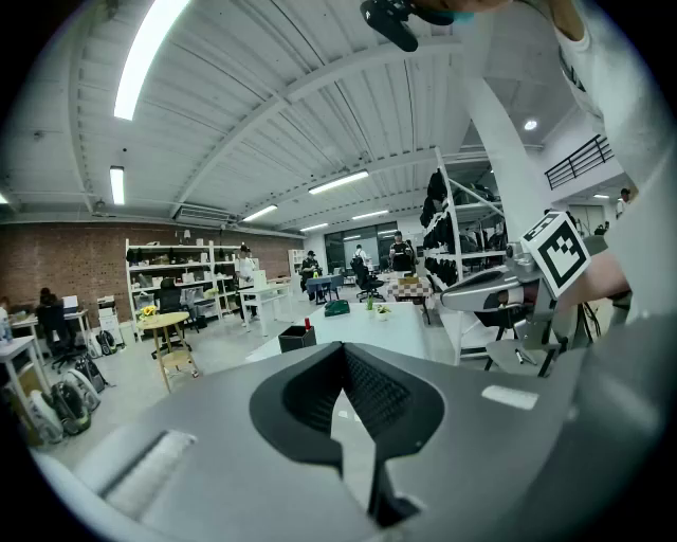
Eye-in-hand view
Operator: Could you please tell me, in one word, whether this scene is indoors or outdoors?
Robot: Indoors
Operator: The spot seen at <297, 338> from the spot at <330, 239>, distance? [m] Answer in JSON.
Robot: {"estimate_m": 4.85}
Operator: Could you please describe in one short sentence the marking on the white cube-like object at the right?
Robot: It has a black square marker with a blocky white pattern inside it.
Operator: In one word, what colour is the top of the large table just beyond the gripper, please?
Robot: White
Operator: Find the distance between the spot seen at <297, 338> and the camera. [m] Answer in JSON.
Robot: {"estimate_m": 0.43}
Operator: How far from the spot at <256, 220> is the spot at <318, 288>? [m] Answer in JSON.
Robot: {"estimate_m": 3.00}
